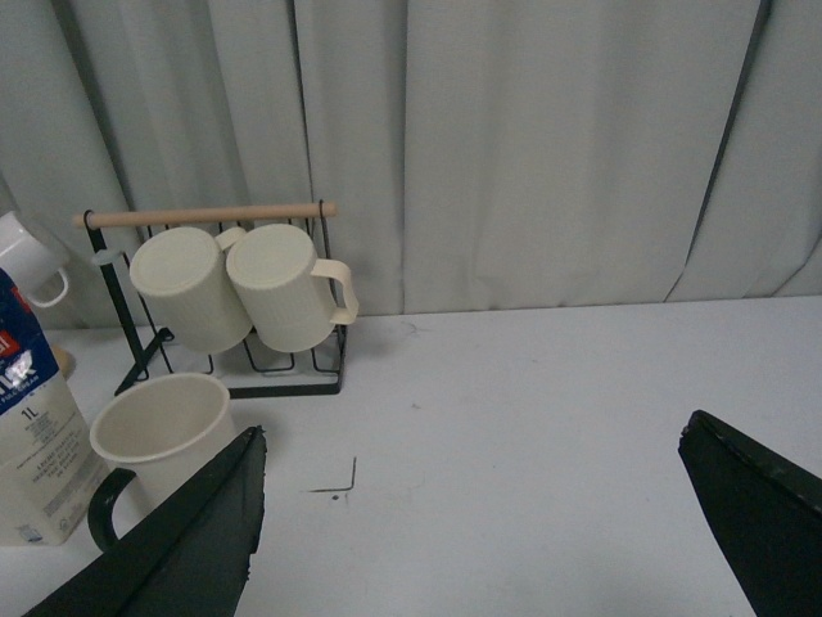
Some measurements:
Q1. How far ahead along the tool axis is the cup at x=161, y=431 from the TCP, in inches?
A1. Roughly 9.1 inches ahead of the tips.

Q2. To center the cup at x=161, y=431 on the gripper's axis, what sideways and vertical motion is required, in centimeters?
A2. It's 21.1 centimeters to the left and 21.7 centimeters down.

